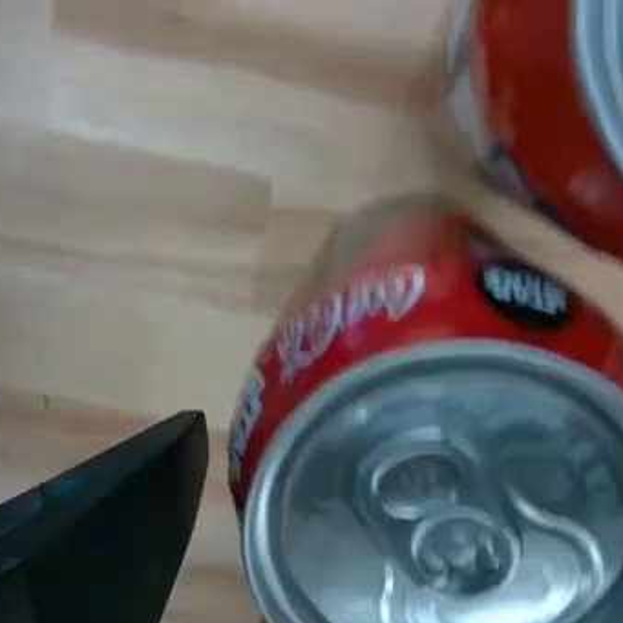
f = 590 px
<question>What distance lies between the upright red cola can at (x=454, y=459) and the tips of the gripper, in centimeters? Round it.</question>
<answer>Distance is 4 cm.</answer>
